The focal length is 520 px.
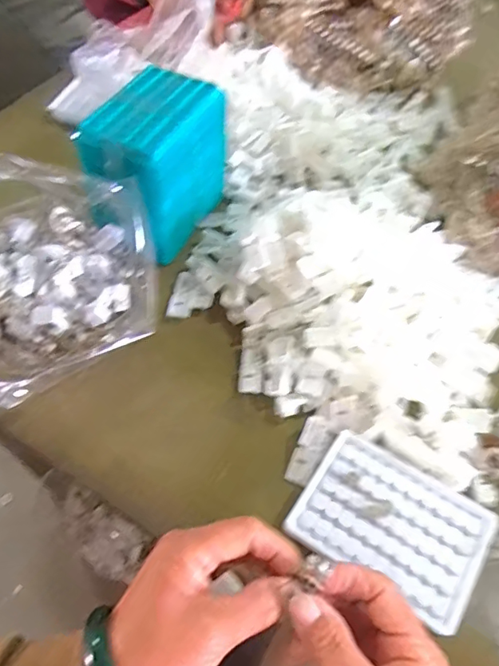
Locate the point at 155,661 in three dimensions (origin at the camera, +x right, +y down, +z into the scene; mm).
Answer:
(-46, 162, 257)

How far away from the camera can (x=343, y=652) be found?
10.31 inches

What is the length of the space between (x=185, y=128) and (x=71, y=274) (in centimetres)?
16.7

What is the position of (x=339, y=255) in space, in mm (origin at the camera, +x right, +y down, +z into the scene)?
(86, -74, 495)

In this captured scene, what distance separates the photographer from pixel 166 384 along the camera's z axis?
486 millimetres

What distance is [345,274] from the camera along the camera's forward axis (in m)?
0.48

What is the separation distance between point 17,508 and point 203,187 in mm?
858

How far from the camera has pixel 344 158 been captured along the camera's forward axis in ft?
2.04

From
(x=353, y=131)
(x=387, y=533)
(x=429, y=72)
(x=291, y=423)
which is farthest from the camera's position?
(x=429, y=72)

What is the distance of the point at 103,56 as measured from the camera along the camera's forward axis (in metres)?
0.59

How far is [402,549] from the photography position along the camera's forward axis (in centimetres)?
37.6

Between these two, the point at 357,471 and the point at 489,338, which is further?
the point at 489,338

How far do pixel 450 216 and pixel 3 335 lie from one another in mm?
460

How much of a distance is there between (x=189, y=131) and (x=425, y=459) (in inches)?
13.70

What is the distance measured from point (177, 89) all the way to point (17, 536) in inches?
37.00

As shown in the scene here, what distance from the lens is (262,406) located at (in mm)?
459

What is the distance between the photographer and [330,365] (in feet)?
1.47

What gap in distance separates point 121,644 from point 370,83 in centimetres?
68.9

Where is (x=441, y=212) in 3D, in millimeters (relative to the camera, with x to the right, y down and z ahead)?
(206, -129, 561)

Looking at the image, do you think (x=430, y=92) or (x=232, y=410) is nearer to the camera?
(x=232, y=410)

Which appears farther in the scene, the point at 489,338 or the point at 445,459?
the point at 489,338

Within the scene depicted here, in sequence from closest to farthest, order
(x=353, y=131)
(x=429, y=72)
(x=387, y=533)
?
(x=387, y=533), (x=353, y=131), (x=429, y=72)

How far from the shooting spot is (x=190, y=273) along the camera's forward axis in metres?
0.53
